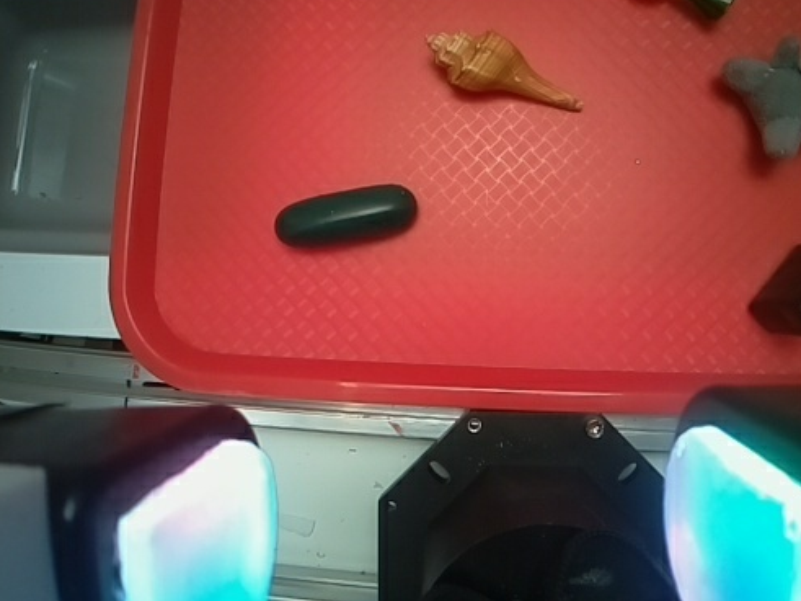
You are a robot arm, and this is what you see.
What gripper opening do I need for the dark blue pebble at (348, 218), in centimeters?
About 2.5 centimeters.
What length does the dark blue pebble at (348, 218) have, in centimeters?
Best guess, 7.1 centimeters.
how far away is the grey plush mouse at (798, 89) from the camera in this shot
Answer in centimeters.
I'd estimate 26.1 centimeters.
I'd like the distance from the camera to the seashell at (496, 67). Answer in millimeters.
Close to 269 millimeters.
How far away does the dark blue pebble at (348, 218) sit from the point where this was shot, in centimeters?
The dark blue pebble at (348, 218) sits about 26.9 centimeters away.
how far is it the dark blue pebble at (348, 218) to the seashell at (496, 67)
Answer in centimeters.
Close to 10.6 centimeters.
